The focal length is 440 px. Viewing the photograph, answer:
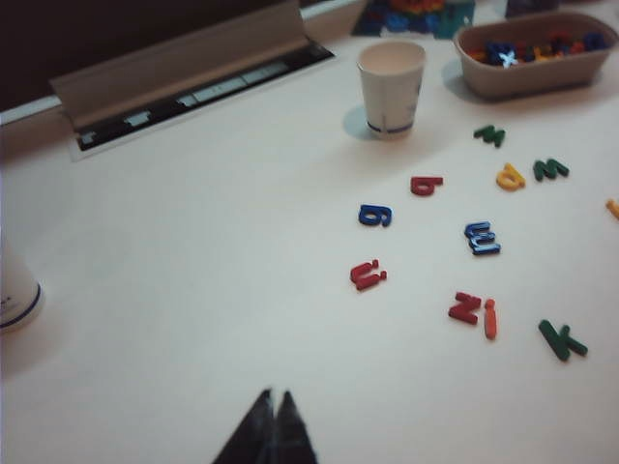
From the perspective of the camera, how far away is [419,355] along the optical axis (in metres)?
0.328

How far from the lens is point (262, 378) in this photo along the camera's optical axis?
0.328m

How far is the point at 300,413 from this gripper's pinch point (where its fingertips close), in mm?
229

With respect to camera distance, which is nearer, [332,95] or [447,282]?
[447,282]

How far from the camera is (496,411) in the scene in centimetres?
29.7

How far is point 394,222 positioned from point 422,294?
8.4cm

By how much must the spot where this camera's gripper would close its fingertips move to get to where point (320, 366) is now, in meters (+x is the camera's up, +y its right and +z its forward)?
(-0.063, 0.011, 0.235)

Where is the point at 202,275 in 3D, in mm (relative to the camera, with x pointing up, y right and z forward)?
(-39, -104, 399)

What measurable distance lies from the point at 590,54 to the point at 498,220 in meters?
0.247

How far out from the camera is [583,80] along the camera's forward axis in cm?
53.0

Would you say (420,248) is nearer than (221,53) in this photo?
Yes

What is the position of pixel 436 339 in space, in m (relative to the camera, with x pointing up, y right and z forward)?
(-0.081, 0.091, 0.335)

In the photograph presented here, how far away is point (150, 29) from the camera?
615 mm

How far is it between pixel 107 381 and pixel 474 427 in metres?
0.269

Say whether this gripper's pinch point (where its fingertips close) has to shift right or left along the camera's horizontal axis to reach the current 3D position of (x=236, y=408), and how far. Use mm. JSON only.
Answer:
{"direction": "left", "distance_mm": 49}

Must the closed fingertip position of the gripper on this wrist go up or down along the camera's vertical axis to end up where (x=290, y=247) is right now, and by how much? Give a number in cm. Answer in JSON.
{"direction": "up", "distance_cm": 2.4}

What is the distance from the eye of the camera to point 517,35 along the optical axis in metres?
0.571

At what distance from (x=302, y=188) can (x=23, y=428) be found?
0.311m

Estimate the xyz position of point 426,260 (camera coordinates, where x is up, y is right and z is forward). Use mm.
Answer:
(-24, 95, 386)

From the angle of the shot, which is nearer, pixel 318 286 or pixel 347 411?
pixel 347 411

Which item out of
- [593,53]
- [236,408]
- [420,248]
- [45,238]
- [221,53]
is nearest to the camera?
[236,408]

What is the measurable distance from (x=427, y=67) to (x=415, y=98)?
162 mm

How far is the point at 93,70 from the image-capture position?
579mm

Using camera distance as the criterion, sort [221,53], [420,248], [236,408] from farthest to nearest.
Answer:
1. [221,53]
2. [420,248]
3. [236,408]

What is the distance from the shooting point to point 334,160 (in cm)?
48.9

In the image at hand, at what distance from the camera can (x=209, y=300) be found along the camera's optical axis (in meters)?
0.380

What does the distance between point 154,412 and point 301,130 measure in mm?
345
